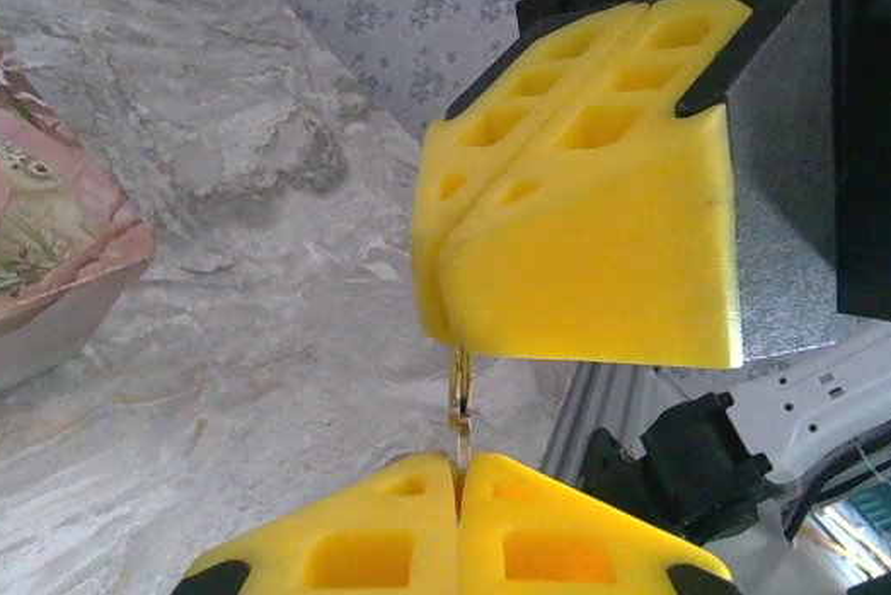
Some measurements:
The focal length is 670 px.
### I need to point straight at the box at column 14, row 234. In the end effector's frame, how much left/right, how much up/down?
Left: 17.3 centimetres, down: 3.7 centimetres.

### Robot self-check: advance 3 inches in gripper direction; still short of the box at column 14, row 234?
Yes.

